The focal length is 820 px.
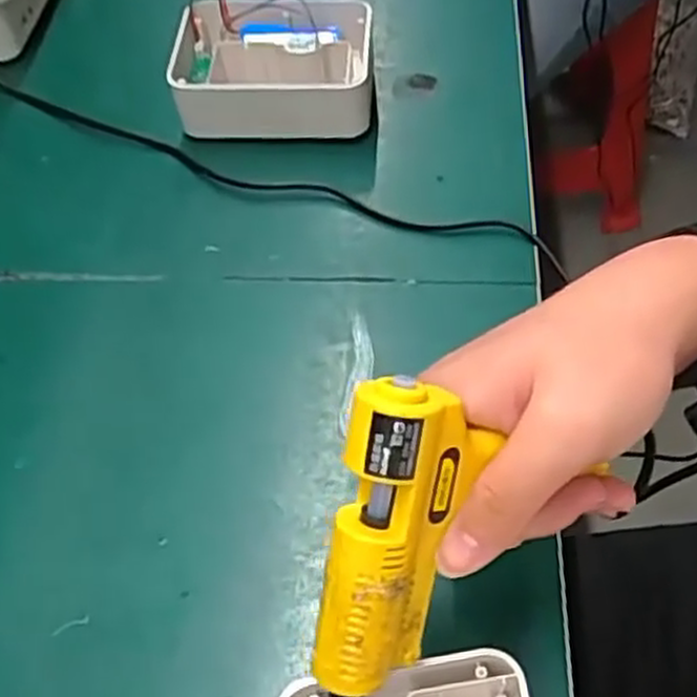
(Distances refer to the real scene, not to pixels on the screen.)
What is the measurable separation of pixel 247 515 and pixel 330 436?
6.0cm

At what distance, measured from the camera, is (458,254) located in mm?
501

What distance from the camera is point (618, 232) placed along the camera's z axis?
1.513 m

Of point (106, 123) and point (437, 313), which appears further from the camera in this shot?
point (106, 123)

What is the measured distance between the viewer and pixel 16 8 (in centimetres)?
63.6

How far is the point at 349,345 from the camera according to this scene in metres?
0.465

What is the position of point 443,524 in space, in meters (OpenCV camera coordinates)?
(0.035, 0.064, 0.285)

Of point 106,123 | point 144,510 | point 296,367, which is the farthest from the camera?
point 106,123

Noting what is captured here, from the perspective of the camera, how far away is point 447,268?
0.495 metres

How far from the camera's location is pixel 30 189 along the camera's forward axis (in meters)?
0.558

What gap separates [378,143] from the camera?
22.25 inches

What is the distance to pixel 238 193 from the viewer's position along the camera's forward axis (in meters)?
0.542

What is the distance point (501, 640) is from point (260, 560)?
12.1 centimetres

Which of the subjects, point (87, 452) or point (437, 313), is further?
point (437, 313)

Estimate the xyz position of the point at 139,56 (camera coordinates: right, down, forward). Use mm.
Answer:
(-146, -204, 633)

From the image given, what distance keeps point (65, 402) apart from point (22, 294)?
8.6 cm

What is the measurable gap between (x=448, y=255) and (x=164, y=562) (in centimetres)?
24.4

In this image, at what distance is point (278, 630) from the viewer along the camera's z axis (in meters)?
0.365

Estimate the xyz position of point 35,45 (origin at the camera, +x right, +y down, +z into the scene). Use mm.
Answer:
(-225, -216, 655)

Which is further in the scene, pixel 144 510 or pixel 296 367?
pixel 296 367

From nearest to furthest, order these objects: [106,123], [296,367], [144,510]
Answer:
[144,510]
[296,367]
[106,123]

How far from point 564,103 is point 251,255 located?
4.411 feet

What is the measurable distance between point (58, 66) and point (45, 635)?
0.419m
